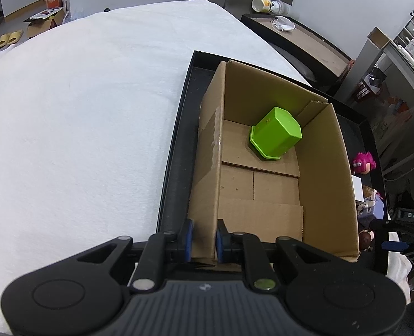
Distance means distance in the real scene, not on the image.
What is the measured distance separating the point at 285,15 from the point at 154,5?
1.797 feet

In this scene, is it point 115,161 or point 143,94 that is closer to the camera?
point 115,161

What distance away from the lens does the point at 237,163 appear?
0.239 metres

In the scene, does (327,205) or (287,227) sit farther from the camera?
(287,227)

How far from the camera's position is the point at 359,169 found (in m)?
0.297

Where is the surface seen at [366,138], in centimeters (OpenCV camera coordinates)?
(34.5, -6.8, 34.9)

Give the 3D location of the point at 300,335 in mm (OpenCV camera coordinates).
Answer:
(23, 41, 34)

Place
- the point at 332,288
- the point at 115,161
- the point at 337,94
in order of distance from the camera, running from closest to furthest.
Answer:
the point at 332,288, the point at 115,161, the point at 337,94

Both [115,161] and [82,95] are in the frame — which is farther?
[82,95]

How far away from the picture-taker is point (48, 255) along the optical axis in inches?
6.00

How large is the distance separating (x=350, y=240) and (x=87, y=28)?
580 mm

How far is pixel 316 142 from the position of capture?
23.0 cm

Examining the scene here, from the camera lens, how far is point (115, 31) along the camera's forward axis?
33.3cm

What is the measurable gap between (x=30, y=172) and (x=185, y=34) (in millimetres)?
377

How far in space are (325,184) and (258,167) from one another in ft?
0.274

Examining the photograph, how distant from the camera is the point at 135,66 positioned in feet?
0.963

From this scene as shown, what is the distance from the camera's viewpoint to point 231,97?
0.229m

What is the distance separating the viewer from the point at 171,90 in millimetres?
284

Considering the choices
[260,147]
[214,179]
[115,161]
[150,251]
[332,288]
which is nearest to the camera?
[332,288]

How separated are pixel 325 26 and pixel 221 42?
0.622 metres

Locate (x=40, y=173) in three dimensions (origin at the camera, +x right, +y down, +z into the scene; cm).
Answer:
(-19.7, 0.4, 18.6)

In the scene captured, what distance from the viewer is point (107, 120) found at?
23.9cm

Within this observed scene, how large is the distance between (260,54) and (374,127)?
1.566 feet
